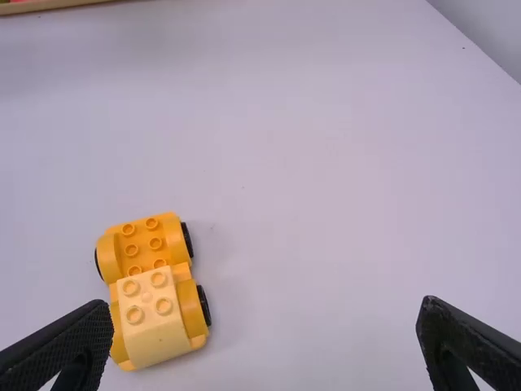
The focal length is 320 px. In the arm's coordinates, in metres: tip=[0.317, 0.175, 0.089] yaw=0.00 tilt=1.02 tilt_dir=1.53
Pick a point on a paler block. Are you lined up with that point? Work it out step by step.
Paler block: pixel (152, 316)
Going straight down, the gripper lands at: (251, 362)
Gap right in the picture: about -0.056 m
Gap up in the picture: about 0.019 m
Picture right, in the arm's axes = (cos(yaw), sin(yaw)) = (cos(0.00), sin(0.00)) = (1.000, 0.000)
Picture up, in the arm's axes = (-sin(yaw), cos(yaw)) = (0.000, 1.000)
Move = gap right * picture right + gap up * picture up = -0.056 * (1.000, 0.000) + 0.019 * (0.000, 1.000) = (-0.056, 0.019) m
Goal = tip + move = (0.317, 0.175) + (-0.056, 0.019) = (0.261, 0.194) m
Distance to move = sqrt((-0.056)^2 + 0.019^2) = 0.059 m
Lined up (within 0.02 m)? 0.059 >= 0.02, so no
